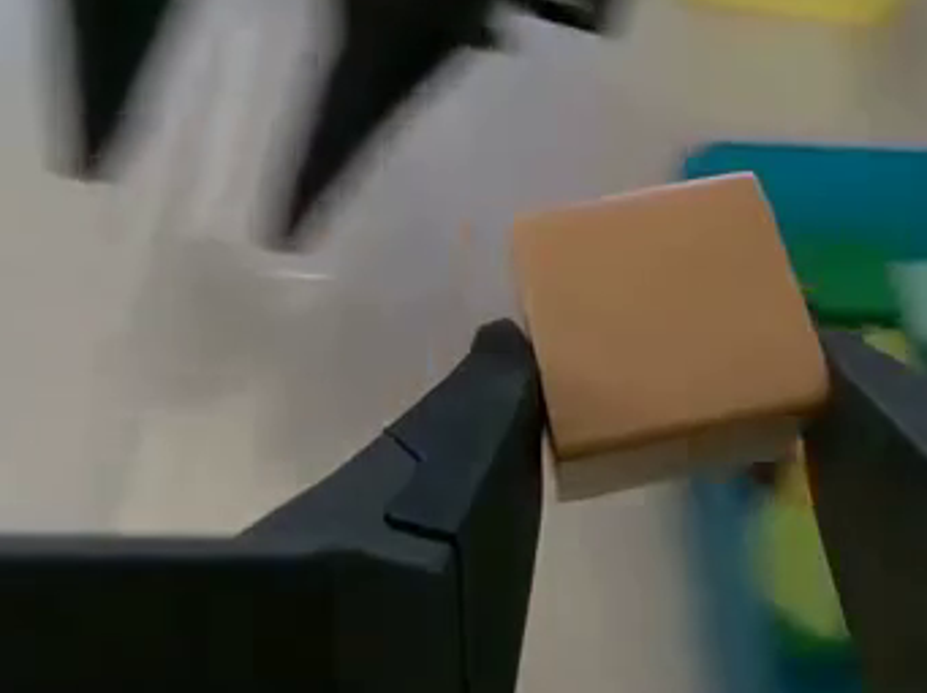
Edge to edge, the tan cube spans 29 mm.
